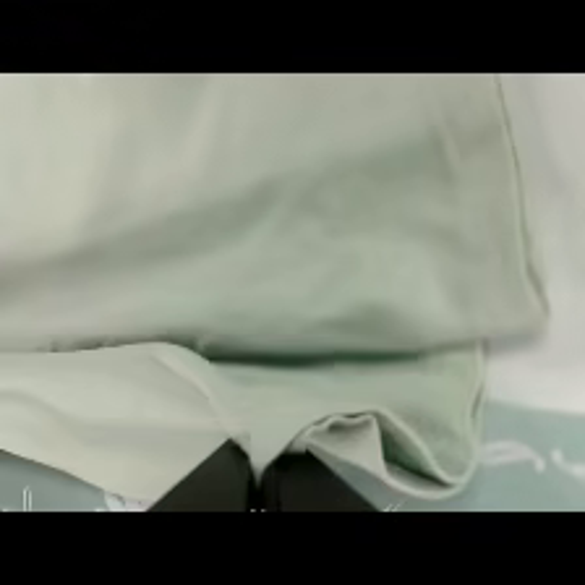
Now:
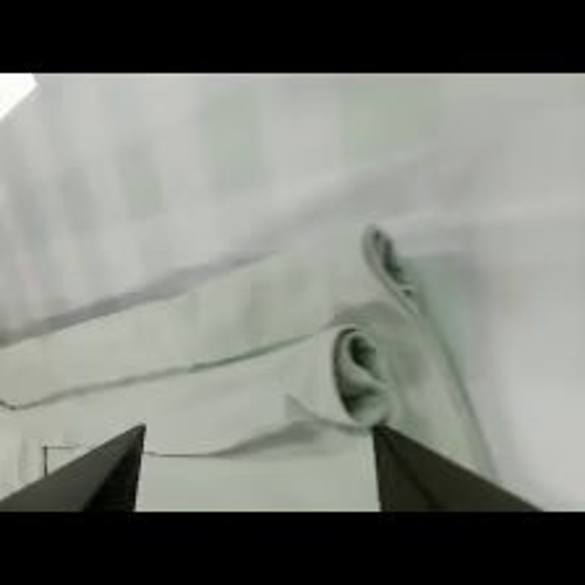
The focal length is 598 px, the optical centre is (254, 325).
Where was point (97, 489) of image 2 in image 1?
on the gripper
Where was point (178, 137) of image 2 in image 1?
out of view
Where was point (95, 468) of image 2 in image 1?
on the gripper
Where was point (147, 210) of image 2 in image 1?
out of view
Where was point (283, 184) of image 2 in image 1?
out of view
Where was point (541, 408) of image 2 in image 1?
out of view
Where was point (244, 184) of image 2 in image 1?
out of view
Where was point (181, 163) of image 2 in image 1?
out of view
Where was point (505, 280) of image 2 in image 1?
out of view
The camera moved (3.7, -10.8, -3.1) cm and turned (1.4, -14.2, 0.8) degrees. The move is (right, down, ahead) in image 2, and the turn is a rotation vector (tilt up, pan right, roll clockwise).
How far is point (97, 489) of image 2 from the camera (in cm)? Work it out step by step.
Match in image 1: it moves with the camera, so can't triangulate
Estimated depth ≈ 15.1 cm
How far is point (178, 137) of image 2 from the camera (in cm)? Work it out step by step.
Match in image 1: out of view, so can't triangulate
Estimated depth ≈ 28.2 cm
